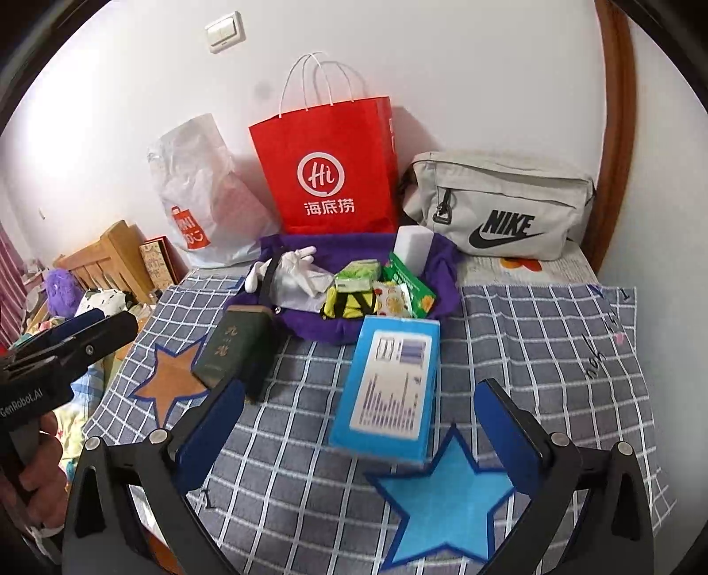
The range from the camera to pixel (292, 430) is 28.9cm.
The distance between the lens and pixel (478, 141) is 43.1cm.
The straight-line distance between pixel (292, 430) and pixel (237, 495) is 11.0cm.
The distance between the lens and pixel (559, 208) is 35.7cm.
In this image, the depth of pixel (192, 168) is roughly 37.2cm.
